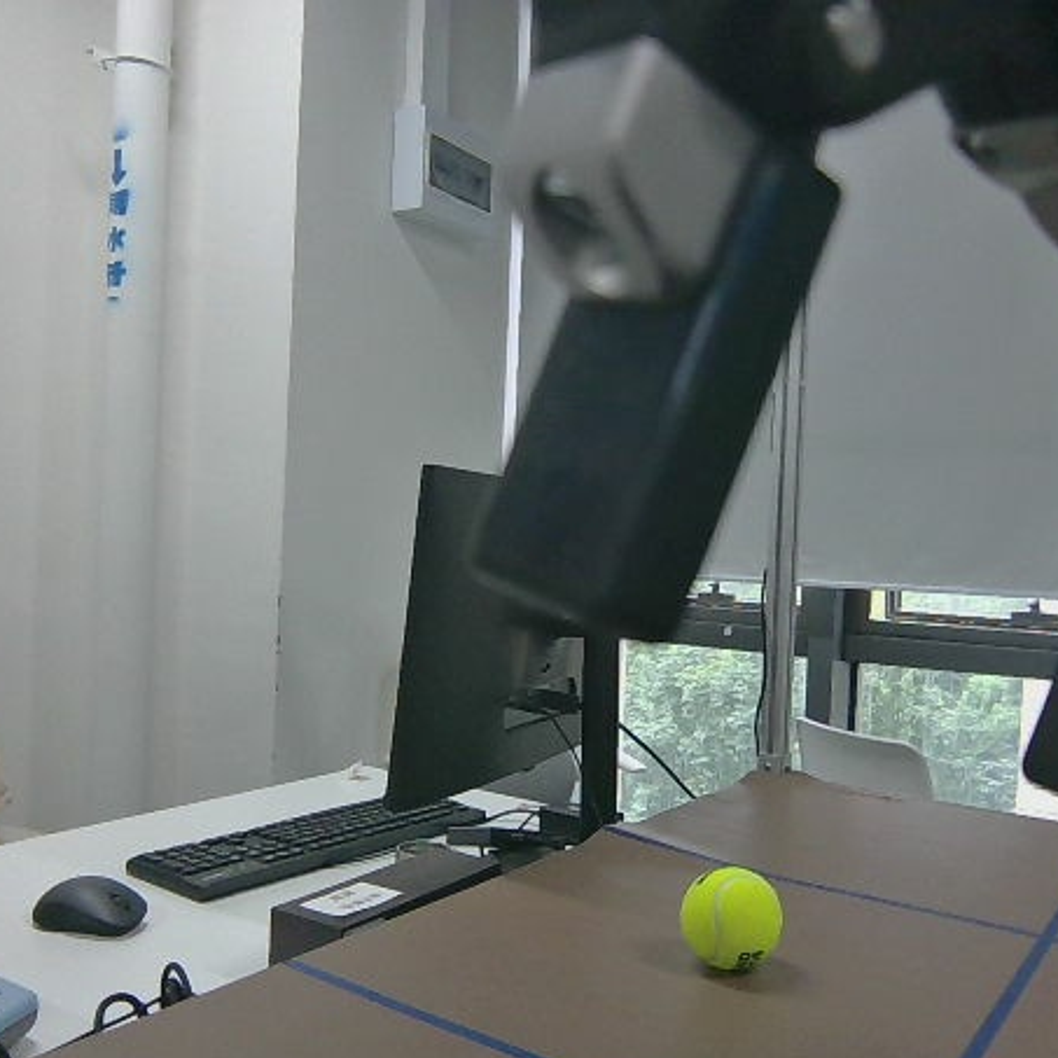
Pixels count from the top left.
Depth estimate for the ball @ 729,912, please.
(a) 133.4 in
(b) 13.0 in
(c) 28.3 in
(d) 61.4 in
(c) 28.3 in
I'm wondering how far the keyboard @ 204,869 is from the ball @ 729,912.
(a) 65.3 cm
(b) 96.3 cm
(a) 65.3 cm
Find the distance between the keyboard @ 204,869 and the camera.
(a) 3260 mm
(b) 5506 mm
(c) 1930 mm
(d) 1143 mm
(d) 1143 mm
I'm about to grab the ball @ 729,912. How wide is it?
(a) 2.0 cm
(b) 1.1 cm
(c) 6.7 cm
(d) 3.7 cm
(c) 6.7 cm
